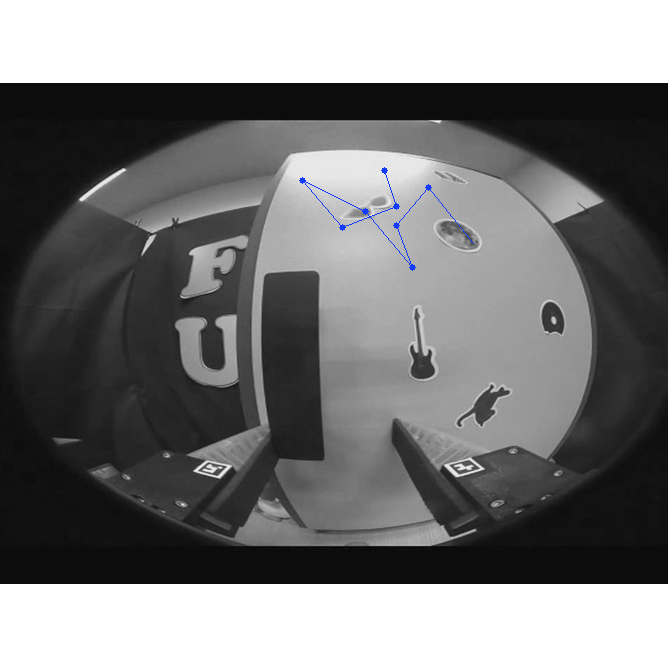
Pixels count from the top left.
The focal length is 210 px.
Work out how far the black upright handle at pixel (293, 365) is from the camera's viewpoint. Roughly 0.115 m.
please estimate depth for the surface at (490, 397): I'd say 0.157 m.
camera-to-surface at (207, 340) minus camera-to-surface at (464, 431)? By about 0.554 m.
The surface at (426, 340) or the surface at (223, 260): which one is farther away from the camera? The surface at (223, 260) is farther.
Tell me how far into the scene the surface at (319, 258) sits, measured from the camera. About 0.173 m from the camera.
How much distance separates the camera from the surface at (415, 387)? 0.162 m.
